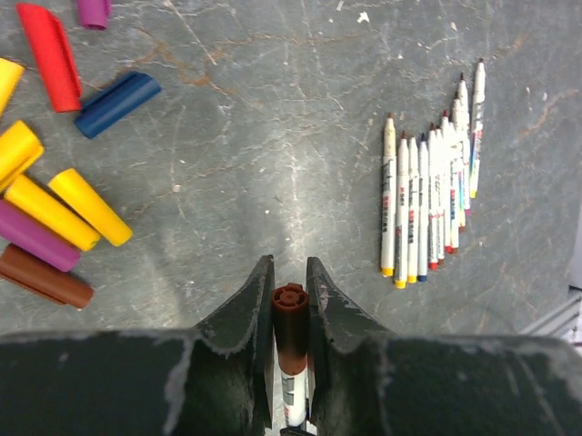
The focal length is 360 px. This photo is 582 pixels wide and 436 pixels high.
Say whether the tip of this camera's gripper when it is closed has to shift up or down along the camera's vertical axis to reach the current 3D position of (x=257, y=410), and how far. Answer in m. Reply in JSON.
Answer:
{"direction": "down", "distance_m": 0.020}

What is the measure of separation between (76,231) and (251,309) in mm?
116

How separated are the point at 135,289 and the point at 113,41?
0.125m

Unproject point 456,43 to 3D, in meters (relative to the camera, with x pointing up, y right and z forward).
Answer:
(0.157, 0.144, 0.316)

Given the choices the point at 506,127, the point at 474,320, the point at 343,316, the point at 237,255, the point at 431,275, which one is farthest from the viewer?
the point at 474,320

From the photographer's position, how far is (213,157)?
0.204 m

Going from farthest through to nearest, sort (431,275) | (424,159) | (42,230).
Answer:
(431,275)
(424,159)
(42,230)

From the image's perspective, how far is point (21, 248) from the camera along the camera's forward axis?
0.502 feet

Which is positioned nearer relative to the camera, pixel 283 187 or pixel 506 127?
pixel 283 187

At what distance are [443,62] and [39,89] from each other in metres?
0.298

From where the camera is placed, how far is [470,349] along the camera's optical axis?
33mm

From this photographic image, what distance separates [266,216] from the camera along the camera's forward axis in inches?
9.10

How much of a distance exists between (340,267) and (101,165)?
17.8cm

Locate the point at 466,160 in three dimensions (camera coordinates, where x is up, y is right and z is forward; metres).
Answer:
(0.055, 0.162, 0.337)

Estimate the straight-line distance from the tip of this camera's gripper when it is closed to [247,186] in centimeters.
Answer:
8.5

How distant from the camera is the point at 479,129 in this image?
0.342 metres

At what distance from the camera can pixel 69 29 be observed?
0.156 metres

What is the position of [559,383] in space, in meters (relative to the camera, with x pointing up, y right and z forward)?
(-0.015, 0.023, 0.031)

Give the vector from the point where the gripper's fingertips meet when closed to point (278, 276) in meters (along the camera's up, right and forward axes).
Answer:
(-0.021, -0.010, 0.095)

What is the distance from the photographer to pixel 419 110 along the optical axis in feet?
0.986

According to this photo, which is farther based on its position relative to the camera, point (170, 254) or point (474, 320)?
point (474, 320)

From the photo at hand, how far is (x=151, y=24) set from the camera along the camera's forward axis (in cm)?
17.5

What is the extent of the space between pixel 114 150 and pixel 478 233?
1.206 feet

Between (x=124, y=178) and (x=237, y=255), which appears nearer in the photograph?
(x=124, y=178)

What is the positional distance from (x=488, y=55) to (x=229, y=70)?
0.282 meters

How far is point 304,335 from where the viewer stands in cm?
11.6

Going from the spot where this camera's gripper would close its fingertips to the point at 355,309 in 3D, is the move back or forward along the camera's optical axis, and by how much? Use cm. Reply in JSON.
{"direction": "back", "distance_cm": 5.9}
